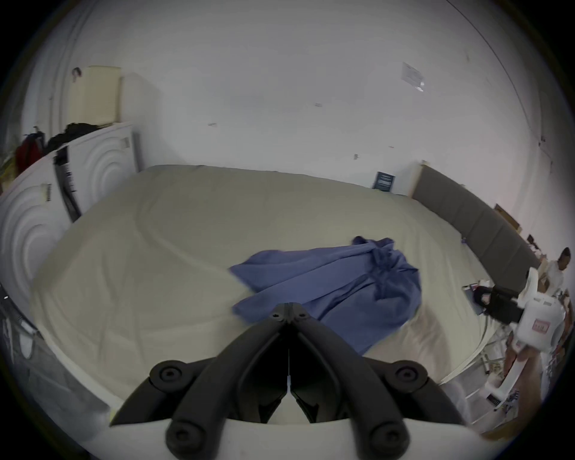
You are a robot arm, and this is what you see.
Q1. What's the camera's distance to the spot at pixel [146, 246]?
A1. Around 35.7 cm

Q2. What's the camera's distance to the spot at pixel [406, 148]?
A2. Around 101.2 cm

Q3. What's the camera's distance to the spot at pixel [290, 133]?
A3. Around 96.6 cm

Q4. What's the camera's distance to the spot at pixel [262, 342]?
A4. Around 6.7 cm

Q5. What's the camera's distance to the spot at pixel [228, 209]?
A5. Around 54.6 cm

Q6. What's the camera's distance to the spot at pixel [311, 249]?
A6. Around 45.1 cm

